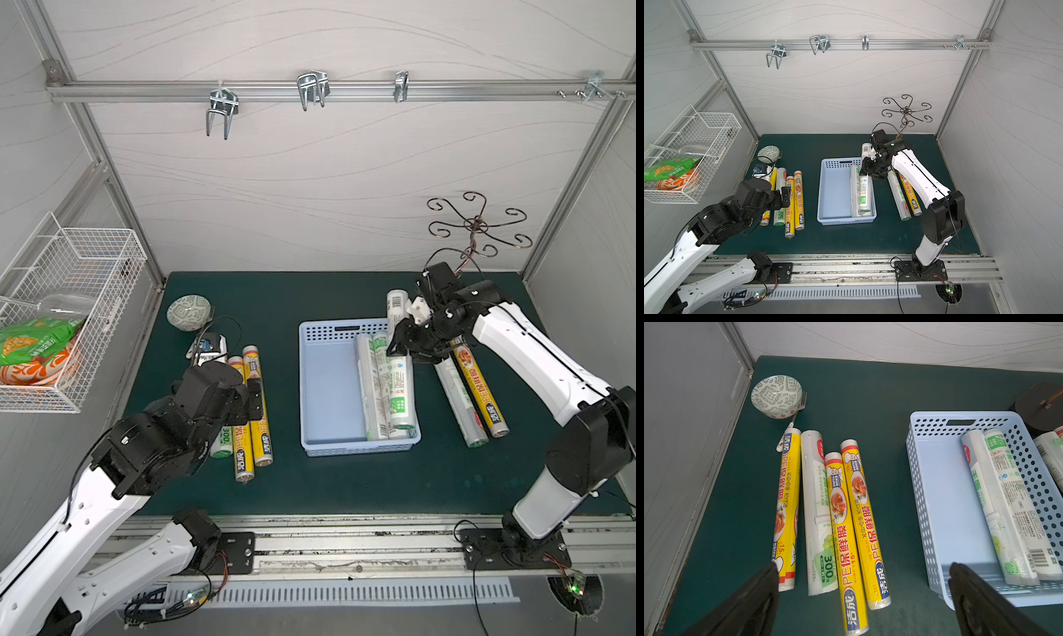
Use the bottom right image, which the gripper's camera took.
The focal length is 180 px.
Input: Report the depth value at the light blue basket at (x=952, y=499).
Options: 172 millimeters | 80 millimeters | 37 millimeters | 370 millimeters
Output: 370 millimeters
Input: If I'm looking through this camera, how far away is the patterned bowl at (x=775, y=395)?
Options: 230 millimeters | 490 millimeters
Output: 490 millimeters
Input: the camera and the fork at (x=795, y=414) more than 870 millimeters apart?
Options: No | Yes
Output: No
